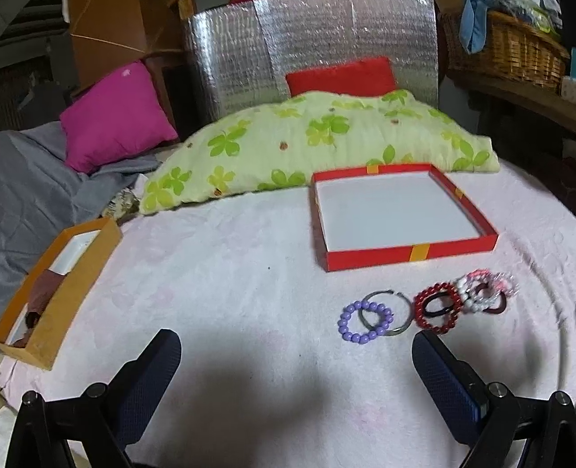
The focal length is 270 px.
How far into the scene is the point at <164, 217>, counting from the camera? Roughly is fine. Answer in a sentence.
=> The point at <164, 217> lies at roughly 23 inches from the camera.
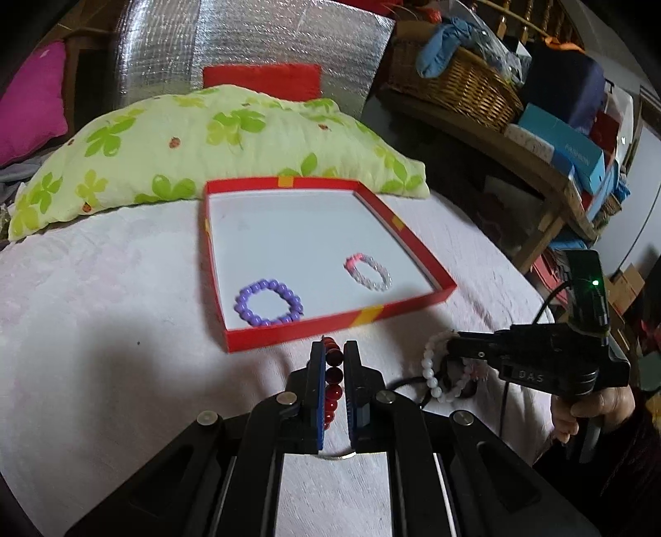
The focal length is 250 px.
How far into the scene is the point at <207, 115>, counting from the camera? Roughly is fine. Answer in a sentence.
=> The point at <207, 115> lies at roughly 12 inches from the camera.
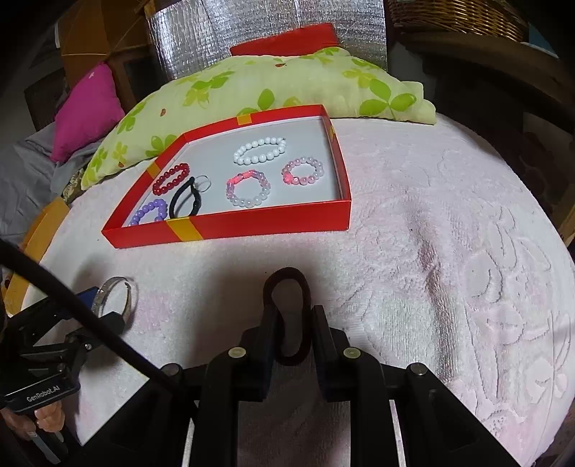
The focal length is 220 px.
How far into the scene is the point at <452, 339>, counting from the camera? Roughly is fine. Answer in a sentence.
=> The point at <452, 339> lies at roughly 4 inches from the camera.
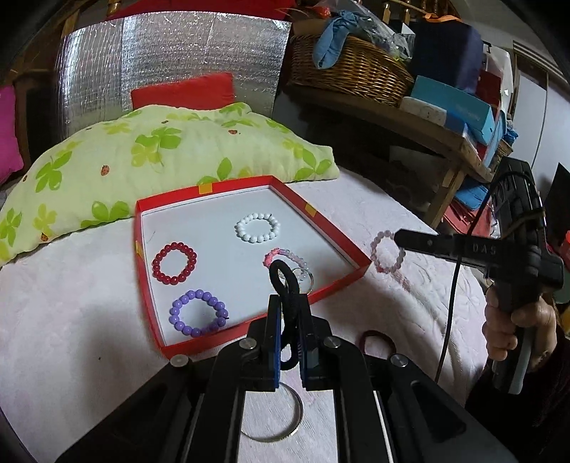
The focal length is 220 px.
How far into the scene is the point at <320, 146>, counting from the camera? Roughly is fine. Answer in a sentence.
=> The point at <320, 146> lies at roughly 21 inches from the camera.
